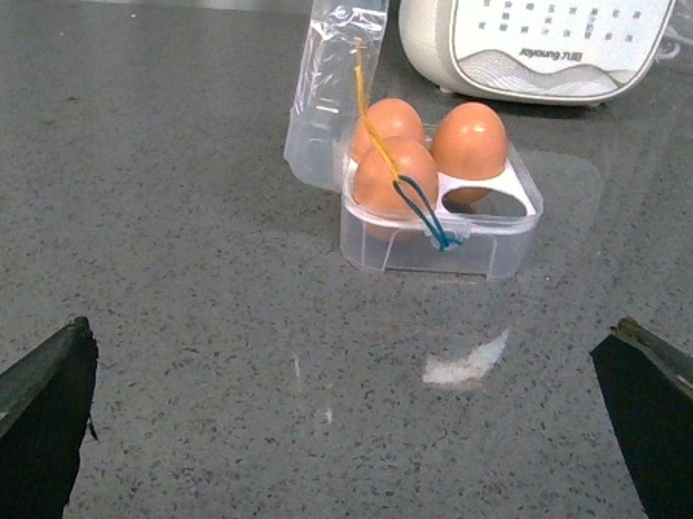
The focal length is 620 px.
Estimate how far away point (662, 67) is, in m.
0.63
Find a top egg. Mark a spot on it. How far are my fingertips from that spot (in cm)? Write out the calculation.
Where the fingertips would meet: at (345, 342), depth ~ 10.2 cm
Top egg: at (471, 139), depth ~ 33.3 cm
Ahead = object depth - fingertip depth = 33.3 - 10.2 = 23.1 cm
Right of the fingertips ~ 8.9 cm
Down from the fingertips ~ -6.0 cm
Distance = sqrt(ahead**2 + right**2 + down**2) = sqrt(23.1**2 + 8.9**2 + (-6.0)**2) = 25.5 cm
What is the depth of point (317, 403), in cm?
24.4
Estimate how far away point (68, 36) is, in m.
0.63
